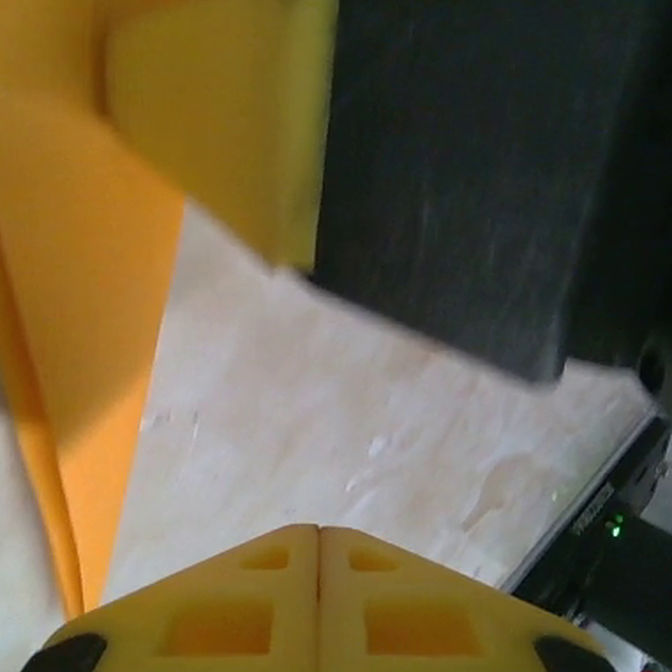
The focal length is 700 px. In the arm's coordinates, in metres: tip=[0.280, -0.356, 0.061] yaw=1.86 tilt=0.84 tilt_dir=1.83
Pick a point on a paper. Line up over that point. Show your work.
Paper: at (71, 268)
Going straight down, the gripper lands at: (134, 430)
Gap right in the image ≈ -0.006 m
Gap up in the image ≈ 0.033 m
Image right, in the arm's axes = (cos(yaw), sin(yaw)) = (cos(1.86), sin(1.86)) = (-0.285, 0.958)
Image up, in the arm's axes = (-sin(yaw), cos(yaw)) = (-0.958, -0.285)
Move = gap right * image right + gap up * image up = -0.006 * (-0.285, 0.958) + 0.033 * (-0.958, -0.285) = (-0.030, -0.015) m
Goal = tip + move = (0.280, -0.356) + (-0.030, -0.015) = (0.250, -0.371) m
Length of the move = sqrt((-0.030)^2 + (-0.015)^2) = 0.034 m
Lined up already (within 0.02 m)? 0.034 >= 0.02, so no
